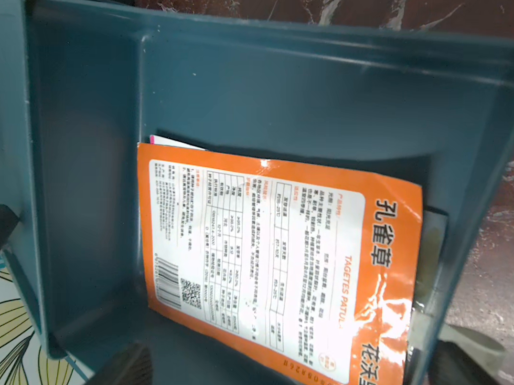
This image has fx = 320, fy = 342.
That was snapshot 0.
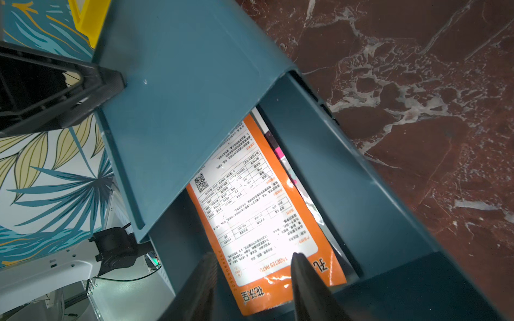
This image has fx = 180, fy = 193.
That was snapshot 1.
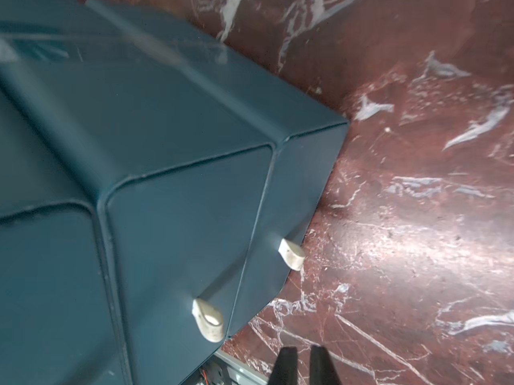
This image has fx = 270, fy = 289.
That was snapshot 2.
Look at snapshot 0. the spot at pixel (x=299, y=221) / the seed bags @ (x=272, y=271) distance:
0.030 m
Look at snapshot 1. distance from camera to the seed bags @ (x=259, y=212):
0.174 m
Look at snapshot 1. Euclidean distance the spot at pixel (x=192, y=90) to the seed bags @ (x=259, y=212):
0.112 m
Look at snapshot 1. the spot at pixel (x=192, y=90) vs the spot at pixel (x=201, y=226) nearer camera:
the spot at pixel (x=192, y=90)
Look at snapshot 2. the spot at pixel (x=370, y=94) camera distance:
0.166 m
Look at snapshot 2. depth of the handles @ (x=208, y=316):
0.146 m
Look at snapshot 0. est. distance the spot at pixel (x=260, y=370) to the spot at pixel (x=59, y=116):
0.164 m
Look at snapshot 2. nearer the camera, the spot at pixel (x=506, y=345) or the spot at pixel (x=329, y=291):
the spot at pixel (x=506, y=345)
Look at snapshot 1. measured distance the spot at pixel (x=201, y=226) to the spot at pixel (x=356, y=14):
0.346 m
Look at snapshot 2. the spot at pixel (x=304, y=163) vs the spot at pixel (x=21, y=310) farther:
the spot at pixel (x=304, y=163)
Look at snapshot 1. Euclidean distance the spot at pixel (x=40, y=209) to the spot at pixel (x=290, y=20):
0.832 m
